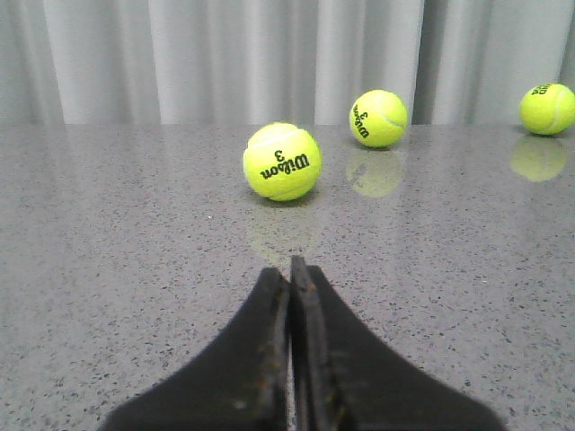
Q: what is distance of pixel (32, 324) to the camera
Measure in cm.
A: 23.7 cm
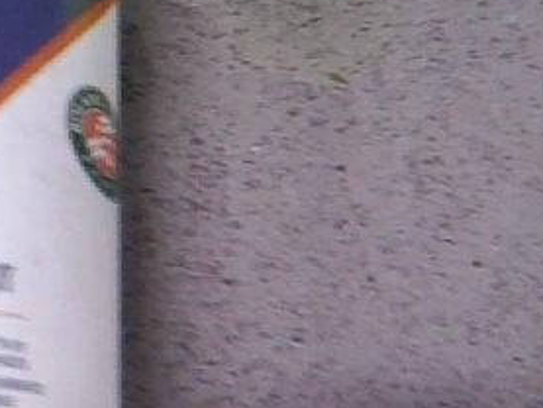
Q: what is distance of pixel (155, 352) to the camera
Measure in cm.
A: 25.6 cm
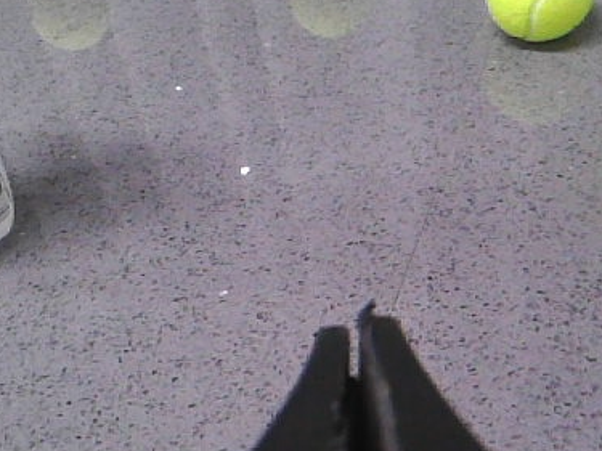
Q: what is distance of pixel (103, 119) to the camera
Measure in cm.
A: 49.2 cm
